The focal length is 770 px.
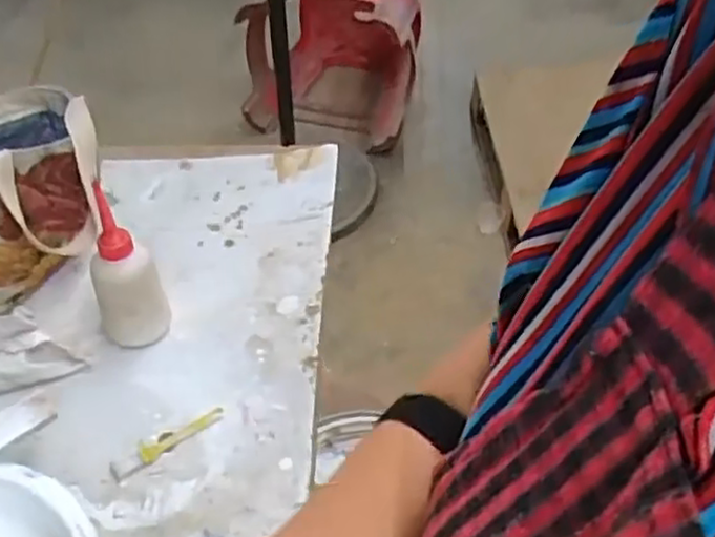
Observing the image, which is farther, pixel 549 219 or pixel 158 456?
pixel 158 456

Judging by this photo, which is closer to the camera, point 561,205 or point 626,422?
point 626,422

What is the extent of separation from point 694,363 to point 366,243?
160.1 cm

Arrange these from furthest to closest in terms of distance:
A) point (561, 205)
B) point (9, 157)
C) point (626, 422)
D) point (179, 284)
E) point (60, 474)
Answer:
point (179, 284), point (9, 157), point (60, 474), point (561, 205), point (626, 422)

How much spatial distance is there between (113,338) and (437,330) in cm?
104.2

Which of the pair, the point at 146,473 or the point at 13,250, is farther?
the point at 13,250

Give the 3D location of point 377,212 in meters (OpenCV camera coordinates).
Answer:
(0.047, -0.132, 1.834)

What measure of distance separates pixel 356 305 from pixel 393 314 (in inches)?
3.28

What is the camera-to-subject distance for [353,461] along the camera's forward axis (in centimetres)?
36.4

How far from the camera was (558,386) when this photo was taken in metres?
0.23

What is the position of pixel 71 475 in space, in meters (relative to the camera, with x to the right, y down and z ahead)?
(-0.233, 0.168, 0.632)

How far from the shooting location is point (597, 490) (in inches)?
8.24

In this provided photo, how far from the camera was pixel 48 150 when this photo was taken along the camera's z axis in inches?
28.51

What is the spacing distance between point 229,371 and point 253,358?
0.03 metres

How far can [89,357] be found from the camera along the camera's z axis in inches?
28.12

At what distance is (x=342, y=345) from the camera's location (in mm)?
1634

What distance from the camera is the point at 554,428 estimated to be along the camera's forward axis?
0.759ft

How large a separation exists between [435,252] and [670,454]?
165.9cm

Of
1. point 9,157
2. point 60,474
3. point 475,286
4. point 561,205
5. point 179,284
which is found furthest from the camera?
point 475,286

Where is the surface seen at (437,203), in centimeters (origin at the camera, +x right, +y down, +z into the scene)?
(20.2, -16.5, 195.6)

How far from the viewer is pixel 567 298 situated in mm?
253

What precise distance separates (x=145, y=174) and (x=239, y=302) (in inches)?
10.28

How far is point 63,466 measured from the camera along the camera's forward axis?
25.01 inches
